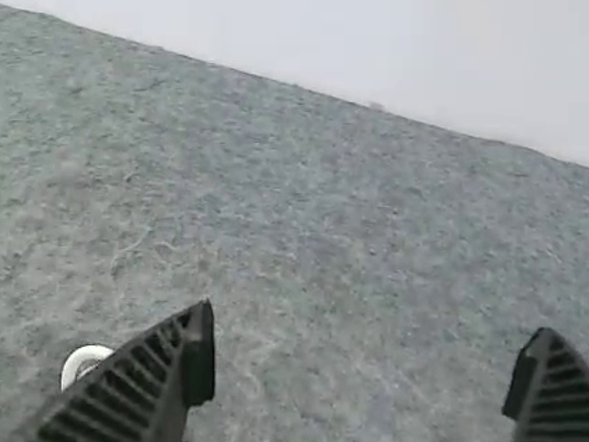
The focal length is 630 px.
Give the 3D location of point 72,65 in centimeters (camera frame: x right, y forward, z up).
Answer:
(-19.3, 53.7, 13.6)

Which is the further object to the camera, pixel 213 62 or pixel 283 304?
pixel 213 62

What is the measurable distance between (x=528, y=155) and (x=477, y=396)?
0.928 ft

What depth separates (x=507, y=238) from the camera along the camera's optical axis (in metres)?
0.486

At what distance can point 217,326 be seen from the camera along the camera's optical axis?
36.0cm

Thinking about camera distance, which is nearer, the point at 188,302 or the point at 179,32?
the point at 188,302

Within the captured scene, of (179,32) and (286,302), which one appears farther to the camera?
(179,32)

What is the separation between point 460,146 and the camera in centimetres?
56.9

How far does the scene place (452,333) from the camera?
1.317 feet

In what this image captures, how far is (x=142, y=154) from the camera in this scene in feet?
1.512

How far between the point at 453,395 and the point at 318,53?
0.325 meters

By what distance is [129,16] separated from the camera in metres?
0.574

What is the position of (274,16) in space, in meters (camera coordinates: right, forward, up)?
(-0.017, 0.548, 0.181)

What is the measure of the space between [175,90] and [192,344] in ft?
1.480

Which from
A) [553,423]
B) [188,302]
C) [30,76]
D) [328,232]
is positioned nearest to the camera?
[553,423]

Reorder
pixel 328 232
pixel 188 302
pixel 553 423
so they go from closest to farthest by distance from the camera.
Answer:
pixel 553 423, pixel 188 302, pixel 328 232

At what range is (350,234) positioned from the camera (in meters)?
0.448

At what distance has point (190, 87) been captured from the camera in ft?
1.795

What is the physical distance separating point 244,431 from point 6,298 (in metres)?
0.147

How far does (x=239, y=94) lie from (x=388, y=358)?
0.934ft

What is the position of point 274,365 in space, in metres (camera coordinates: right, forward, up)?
(-0.011, 0.349, -0.079)

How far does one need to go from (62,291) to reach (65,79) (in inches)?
9.34

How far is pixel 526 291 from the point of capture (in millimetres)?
446
